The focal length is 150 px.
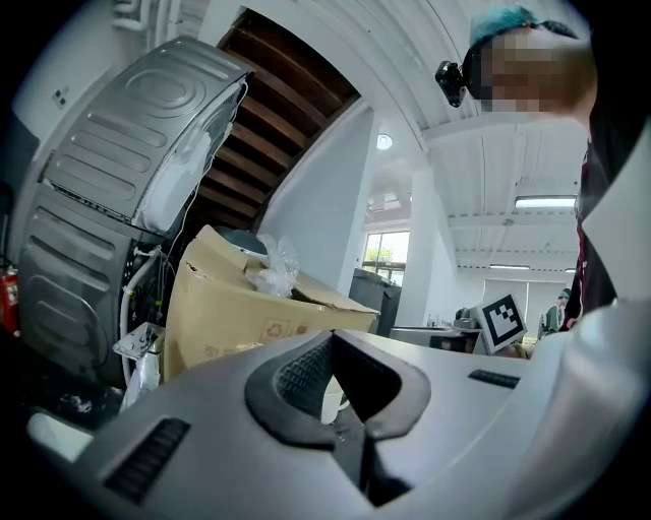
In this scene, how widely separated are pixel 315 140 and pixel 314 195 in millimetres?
688

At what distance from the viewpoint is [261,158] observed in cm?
139.0

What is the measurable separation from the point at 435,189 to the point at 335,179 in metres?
1.239

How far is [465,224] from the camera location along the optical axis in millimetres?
2388

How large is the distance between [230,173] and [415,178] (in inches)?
84.51

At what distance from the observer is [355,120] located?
1.191 meters

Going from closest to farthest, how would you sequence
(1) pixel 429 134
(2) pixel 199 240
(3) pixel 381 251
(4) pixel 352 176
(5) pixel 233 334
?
1. (5) pixel 233 334
2. (2) pixel 199 240
3. (4) pixel 352 176
4. (1) pixel 429 134
5. (3) pixel 381 251

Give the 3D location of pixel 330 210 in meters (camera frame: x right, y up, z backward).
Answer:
(0.020, 0.309, -0.983)

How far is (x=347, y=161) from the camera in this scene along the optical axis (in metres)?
1.032

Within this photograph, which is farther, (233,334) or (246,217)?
(246,217)

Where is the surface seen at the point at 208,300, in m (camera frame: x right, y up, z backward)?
(-0.194, -0.070, -0.210)

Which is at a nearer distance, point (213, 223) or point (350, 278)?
point (350, 278)

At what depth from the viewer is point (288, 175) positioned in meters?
1.579

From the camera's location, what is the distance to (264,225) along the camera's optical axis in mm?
1990

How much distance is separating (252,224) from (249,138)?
1091 millimetres

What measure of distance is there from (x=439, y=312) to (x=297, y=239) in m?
5.743

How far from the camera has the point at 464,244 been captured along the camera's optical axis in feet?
11.204

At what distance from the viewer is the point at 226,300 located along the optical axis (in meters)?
0.226

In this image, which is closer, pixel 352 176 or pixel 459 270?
pixel 352 176

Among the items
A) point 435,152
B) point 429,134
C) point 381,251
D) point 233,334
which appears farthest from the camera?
point 381,251

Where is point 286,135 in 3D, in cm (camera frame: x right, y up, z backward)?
(-38.9, 117.1, -121.5)

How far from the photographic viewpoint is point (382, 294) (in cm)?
126.4

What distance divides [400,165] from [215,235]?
2354mm
